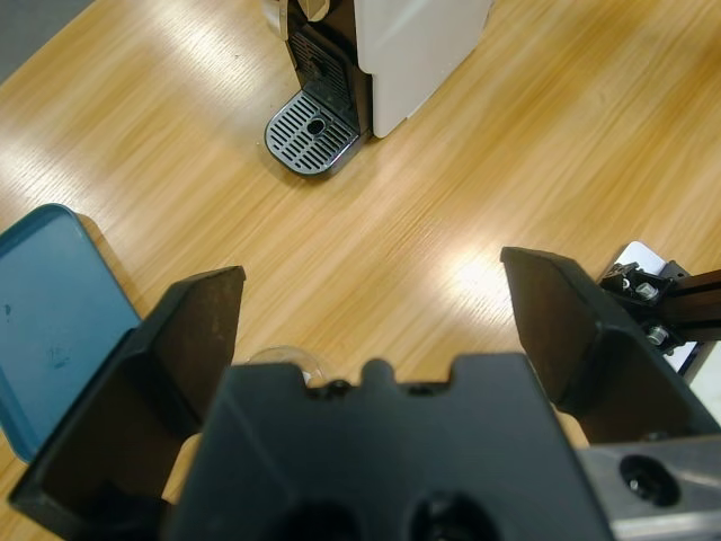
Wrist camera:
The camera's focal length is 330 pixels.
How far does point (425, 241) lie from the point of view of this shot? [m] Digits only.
0.355

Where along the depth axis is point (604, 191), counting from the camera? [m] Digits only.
0.363

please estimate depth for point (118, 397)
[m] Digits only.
0.070

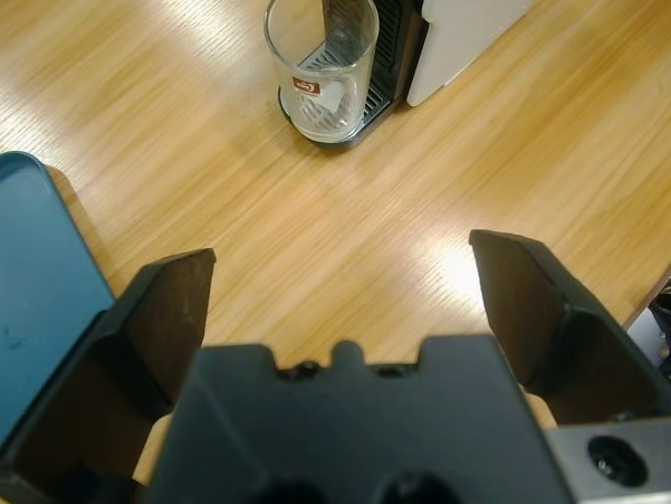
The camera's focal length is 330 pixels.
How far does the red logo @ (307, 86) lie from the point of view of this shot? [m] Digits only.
0.217

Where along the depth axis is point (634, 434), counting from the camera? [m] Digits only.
0.047

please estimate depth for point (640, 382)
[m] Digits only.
0.060

